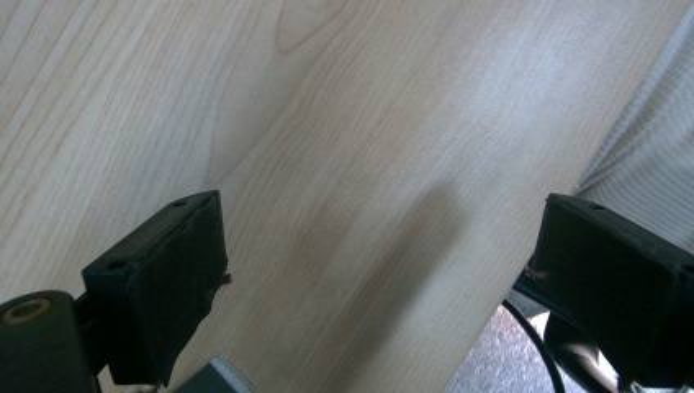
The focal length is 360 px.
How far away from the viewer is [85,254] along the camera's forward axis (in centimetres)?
13.5

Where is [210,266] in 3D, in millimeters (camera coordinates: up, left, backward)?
(-17, 33, -86)

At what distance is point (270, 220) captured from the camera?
0.447 ft

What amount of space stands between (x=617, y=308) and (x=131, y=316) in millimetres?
94

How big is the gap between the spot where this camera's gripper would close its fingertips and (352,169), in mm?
30

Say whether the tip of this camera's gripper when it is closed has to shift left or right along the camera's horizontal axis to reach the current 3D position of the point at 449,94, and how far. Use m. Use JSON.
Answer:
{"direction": "right", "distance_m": 0.029}

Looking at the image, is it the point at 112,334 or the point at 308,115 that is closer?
the point at 112,334

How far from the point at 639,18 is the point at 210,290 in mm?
178

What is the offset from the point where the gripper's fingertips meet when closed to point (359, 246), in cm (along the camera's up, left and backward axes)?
(-1.2, 0.5, -2.4)

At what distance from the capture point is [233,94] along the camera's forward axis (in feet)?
0.438

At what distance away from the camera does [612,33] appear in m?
0.135

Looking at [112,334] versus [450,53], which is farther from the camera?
[450,53]

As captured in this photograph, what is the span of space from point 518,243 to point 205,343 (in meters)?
0.128

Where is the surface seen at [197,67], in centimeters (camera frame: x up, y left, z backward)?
(4.8, 5.6, -13.3)

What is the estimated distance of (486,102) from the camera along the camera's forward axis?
0.135m

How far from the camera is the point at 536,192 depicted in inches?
5.41

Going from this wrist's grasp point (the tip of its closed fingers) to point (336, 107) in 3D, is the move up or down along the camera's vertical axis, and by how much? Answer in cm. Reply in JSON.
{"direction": "up", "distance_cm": 4.1}

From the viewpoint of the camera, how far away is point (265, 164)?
0.135 m

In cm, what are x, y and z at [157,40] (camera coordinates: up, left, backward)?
(5.9, 7.1, -13.2)

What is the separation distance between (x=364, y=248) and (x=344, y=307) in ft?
0.080

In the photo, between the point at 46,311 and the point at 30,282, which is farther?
the point at 30,282

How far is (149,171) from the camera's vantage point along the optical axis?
0.134m

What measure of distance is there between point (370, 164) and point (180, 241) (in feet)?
0.258

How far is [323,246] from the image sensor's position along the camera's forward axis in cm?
13.7
